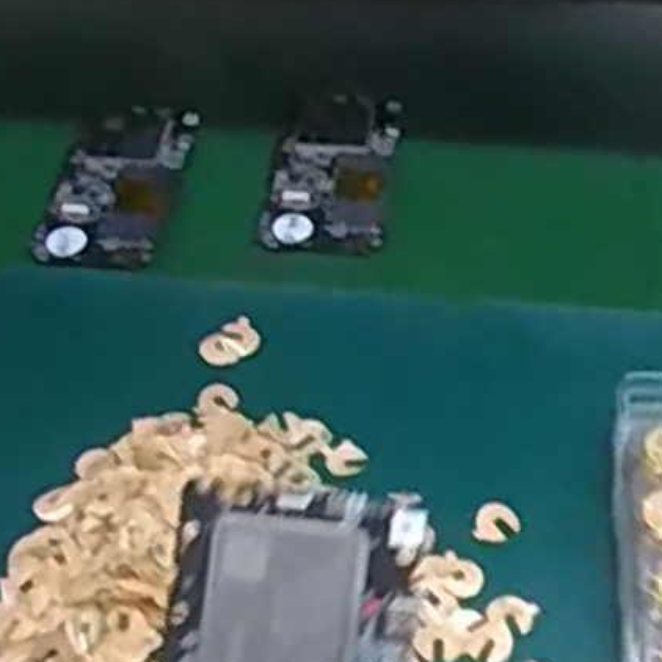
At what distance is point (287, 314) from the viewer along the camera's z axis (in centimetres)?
56.9

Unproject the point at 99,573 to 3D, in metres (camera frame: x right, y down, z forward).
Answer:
(-0.092, 0.097, 0.476)

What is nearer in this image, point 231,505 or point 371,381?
point 231,505

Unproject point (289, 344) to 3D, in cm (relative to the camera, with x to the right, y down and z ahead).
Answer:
(-1.9, 0.7, 56.0)

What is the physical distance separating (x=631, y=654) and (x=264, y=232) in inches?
11.54

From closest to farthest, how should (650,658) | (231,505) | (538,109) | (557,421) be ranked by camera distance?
(231,505) < (650,658) < (557,421) < (538,109)

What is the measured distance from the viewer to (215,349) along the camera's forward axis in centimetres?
55.5

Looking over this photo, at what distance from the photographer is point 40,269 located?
1.997 ft

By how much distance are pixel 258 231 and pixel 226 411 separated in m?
0.120

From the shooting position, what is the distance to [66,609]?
1.519ft

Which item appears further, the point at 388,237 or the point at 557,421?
the point at 388,237

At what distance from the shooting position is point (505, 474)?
1.641 ft

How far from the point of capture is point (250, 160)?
65.3 cm

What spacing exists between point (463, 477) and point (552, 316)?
8.8cm

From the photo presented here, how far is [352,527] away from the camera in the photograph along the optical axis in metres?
0.307

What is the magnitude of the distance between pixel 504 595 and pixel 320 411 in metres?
0.123

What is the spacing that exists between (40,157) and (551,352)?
0.979 feet

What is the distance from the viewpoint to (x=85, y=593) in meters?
0.468

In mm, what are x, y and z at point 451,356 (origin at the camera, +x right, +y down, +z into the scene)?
(54, 12, 535)

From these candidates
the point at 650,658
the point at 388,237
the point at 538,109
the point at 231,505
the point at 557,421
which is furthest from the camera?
the point at 538,109

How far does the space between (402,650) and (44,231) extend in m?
0.382

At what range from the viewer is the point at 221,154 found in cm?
66.0
